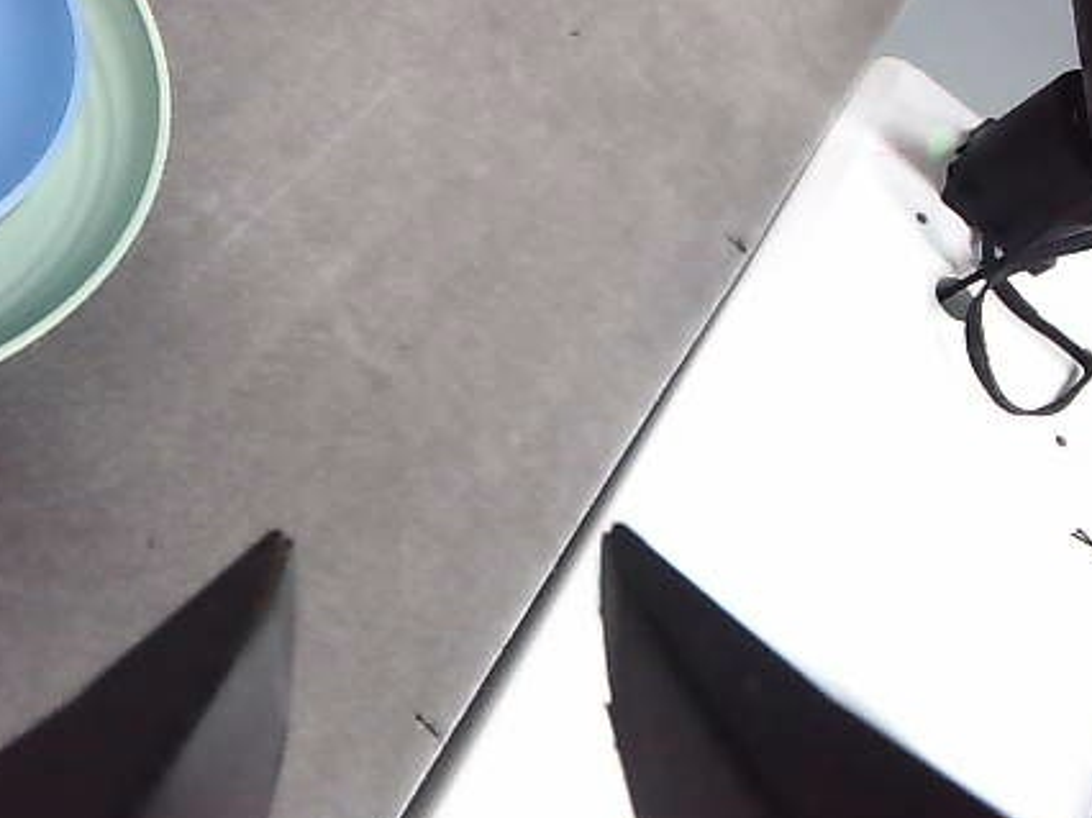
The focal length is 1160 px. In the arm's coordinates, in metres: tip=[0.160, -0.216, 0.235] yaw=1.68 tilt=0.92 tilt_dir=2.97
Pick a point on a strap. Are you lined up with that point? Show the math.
Strap: at (1001, 355)
Where the gripper would land if it went straight down: (182, 789)
Offset right in the picture ≈ 0.316 m
Offset up in the picture ≈ 0.174 m
Picture right, in the arm's axes = (cos(yaw), sin(yaw)) = (cos(1.68), sin(1.68)) = (-0.109, 0.994)
Picture up, in the arm's axes = (-sin(yaw), cos(yaw)) = (-0.994, -0.109)
Move = offset right × picture right + offset up × picture up = 0.316 × (-0.109, 0.994) + 0.174 × (-0.994, -0.109) = (-0.207, 0.295) m
Target = tip + move = (0.160, -0.216) + (-0.207, 0.295) = (-0.047, 0.079) m
Length of the move = √((-0.207)² + 0.295²) = 0.360 m
Lined up (within 0.02 m)? 0.360 ≥ 0.02, so no
